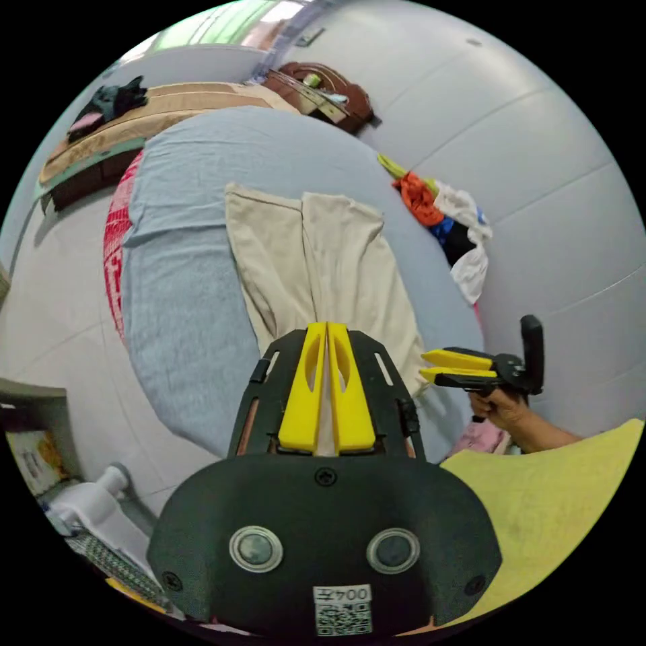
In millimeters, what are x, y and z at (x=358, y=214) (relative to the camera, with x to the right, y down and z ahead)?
(67, -235, 347)

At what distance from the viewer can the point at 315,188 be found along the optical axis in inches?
13.44

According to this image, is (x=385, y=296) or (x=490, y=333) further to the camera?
(x=490, y=333)

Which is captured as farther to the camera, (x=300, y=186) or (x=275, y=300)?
(x=300, y=186)

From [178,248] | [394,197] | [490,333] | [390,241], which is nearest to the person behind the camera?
[178,248]

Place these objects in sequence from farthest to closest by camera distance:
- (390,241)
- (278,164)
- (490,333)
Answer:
(490,333)
(390,241)
(278,164)

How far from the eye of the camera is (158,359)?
14.0 centimetres

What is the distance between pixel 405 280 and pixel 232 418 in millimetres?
415

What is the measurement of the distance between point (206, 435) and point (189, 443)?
2.9 cm

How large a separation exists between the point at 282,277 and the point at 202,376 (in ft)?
0.471

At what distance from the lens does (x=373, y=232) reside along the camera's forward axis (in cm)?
35.8

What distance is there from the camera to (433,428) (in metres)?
0.325

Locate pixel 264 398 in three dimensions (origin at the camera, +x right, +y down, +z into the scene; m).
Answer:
(-0.025, 0.029, 0.073)

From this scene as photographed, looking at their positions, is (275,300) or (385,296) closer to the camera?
(275,300)

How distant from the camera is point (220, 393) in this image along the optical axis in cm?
16.6

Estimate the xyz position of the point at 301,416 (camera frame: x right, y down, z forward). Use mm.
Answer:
(-9, 33, 68)

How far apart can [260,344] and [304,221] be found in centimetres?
20.0

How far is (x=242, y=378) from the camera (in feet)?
0.597

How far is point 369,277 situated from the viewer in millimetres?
317

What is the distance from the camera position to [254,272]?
205 millimetres

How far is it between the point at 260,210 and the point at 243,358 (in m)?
0.203

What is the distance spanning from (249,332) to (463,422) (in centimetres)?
57.4

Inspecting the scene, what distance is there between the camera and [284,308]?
8.42 inches
